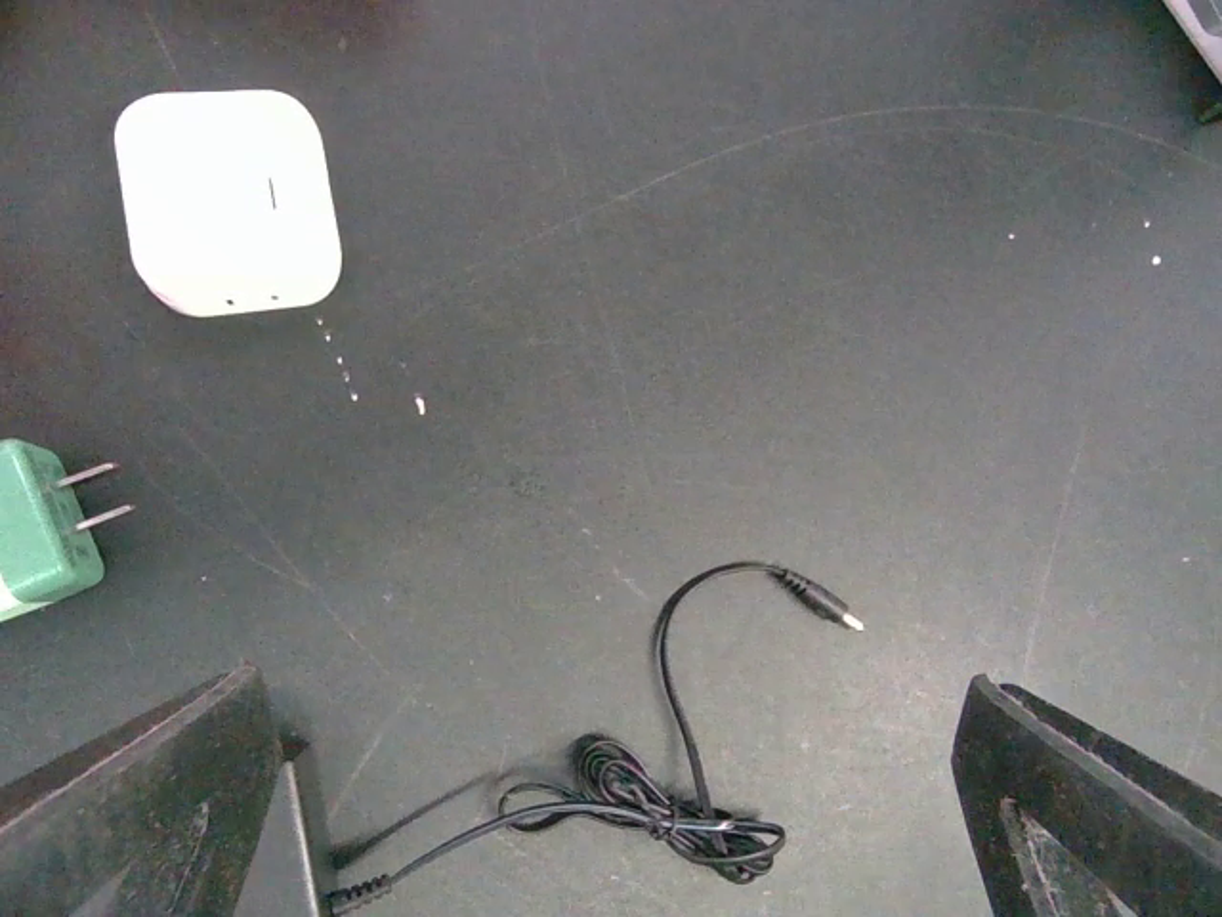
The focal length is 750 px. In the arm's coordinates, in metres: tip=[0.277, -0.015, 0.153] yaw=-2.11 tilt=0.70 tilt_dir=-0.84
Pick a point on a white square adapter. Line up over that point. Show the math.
White square adapter: at (222, 170)
Where the gripper would land: (503, 666)
Gap right in the image ≈ -0.093 m
Gap up in the image ≈ 0.145 m
Image right, in the arm's axes = (cos(yaw), sin(yaw)) = (cos(-2.11), sin(-2.11)) = (-0.513, -0.858)
Image up, in the arm's axes = (-sin(yaw), cos(yaw)) = (0.858, -0.513)
Move = gap right · image right + gap up · image up = -0.093 · (-0.513, -0.858) + 0.145 · (0.858, -0.513) = (0.172, 0.005) m
Goal = tip + move = (0.277, -0.015) + (0.172, 0.005) = (0.449, -0.010) m
Distance to move = √(0.172² + 0.005²) = 0.172 m
Lined up already (within 0.02 m)? 0.172 ≥ 0.02, so no
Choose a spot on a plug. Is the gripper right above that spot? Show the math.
Plug: at (48, 553)
Where the gripper would land: (503, 666)
Gap right in the image ≈ -0.118 m
Gap up in the image ≈ 0.028 m
Image right, in the arm's axes = (cos(yaw), sin(yaw)) = (cos(-2.11), sin(-2.11)) = (-0.513, -0.858)
Image up, in the arm's axes = (-sin(yaw), cos(yaw)) = (0.858, -0.513)
Move = gap right · image right + gap up · image up = -0.118 · (-0.513, -0.858) + 0.028 · (0.858, -0.513) = (0.085, 0.087) m
Goal = tip + move = (0.277, -0.015) + (0.085, 0.087) = (0.362, 0.072) m
Distance to move = √(0.085² + 0.087²) = 0.122 m
Lined up (within 0.02 m)? 0.122 ≥ 0.02, so no
